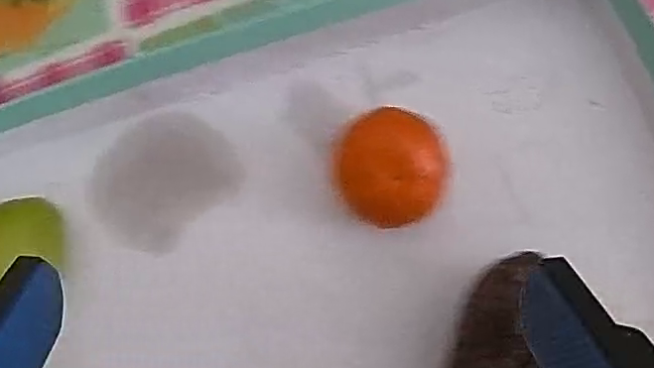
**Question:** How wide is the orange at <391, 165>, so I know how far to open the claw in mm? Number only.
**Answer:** 34

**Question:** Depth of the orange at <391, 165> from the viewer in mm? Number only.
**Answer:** 168

